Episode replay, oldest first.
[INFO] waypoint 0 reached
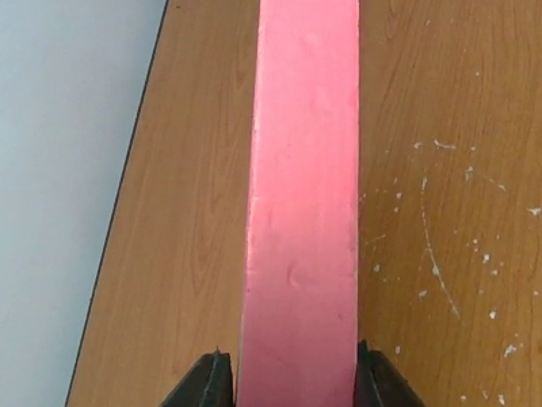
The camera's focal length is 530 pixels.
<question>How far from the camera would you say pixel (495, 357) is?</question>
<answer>Pixel (495, 357) is at a depth of 37.0 cm.</answer>
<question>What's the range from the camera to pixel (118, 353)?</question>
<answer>The camera is separated from pixel (118, 353) by 64.9 cm.</answer>
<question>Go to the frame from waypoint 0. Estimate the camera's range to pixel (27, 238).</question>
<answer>The depth of pixel (27, 238) is 67.2 cm.</answer>
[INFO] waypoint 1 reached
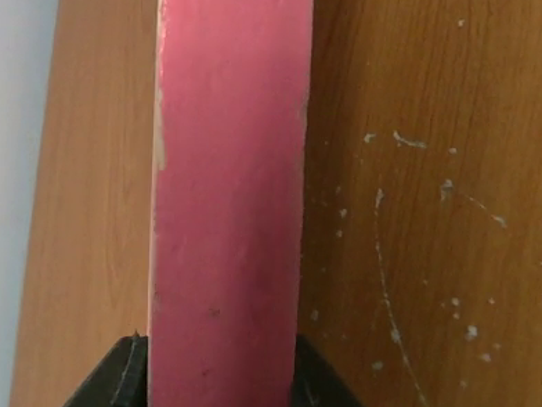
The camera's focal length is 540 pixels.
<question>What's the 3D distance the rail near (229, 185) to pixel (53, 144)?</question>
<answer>The direct distance between the rail near (229, 185) and pixel (53, 144) works out to 55.7 cm.</answer>
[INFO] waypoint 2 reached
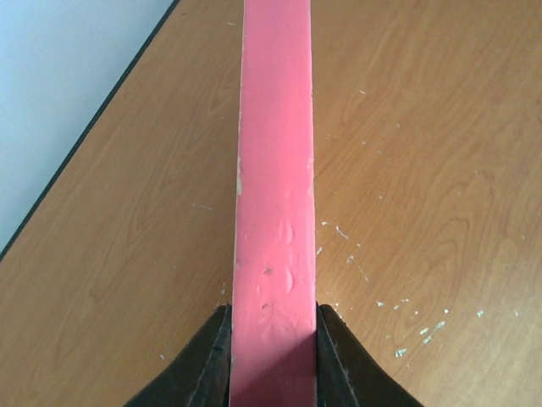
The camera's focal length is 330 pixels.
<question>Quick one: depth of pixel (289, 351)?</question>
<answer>From where the picture was taken, pixel (289, 351) is about 7.6 cm away.</answer>
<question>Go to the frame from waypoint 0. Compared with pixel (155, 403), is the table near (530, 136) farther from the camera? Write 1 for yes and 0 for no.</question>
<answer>0</answer>
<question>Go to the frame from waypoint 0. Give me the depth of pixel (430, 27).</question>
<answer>The photo places pixel (430, 27) at a depth of 46.3 cm.</answer>
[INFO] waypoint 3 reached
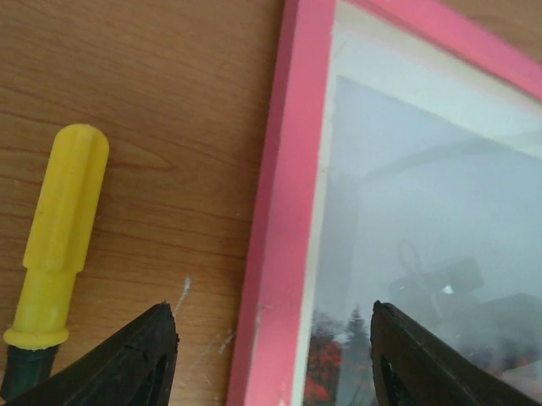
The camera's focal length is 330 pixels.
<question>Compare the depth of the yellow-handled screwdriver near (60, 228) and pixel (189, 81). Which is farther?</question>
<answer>Between pixel (189, 81) and the yellow-handled screwdriver near (60, 228), the one that lies farther from the camera is pixel (189, 81).</answer>
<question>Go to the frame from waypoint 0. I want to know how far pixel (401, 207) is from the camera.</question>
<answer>Along the camera's viewing axis, pixel (401, 207) is 44.3 cm out.</answer>
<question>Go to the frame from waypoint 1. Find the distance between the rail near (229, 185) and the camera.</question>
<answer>From the lens, the rail near (229, 185) is about 7.5 cm away.</answer>
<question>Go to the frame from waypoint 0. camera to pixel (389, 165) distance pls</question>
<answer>Pixel (389, 165) has a depth from the camera of 45.9 cm.</answer>
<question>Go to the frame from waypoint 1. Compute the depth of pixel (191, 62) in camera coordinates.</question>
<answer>The depth of pixel (191, 62) is 7.3 cm.</answer>
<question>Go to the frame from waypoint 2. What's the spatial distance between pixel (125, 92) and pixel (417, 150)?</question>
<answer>Going straight from pixel (125, 92) to pixel (417, 150) covers 47.7 cm.</answer>
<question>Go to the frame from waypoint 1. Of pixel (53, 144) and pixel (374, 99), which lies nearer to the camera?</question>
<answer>In the depth comparison of pixel (53, 144) and pixel (374, 99), the closer one is pixel (374, 99).</answer>
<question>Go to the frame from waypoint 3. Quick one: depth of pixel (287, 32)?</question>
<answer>Pixel (287, 32) has a depth from the camera of 16.5 cm.</answer>
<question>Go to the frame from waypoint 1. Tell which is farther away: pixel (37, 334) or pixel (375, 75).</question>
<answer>In terms of distance to the camera, between pixel (37, 334) and pixel (375, 75) the larger belongs to pixel (37, 334).</answer>
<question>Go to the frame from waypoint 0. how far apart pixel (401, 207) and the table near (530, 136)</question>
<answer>The segment joining pixel (401, 207) and the table near (530, 136) has a length of 11.3 cm.</answer>
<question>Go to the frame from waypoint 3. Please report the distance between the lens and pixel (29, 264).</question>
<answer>Looking through the camera, pixel (29, 264) is about 11.4 cm away.</answer>
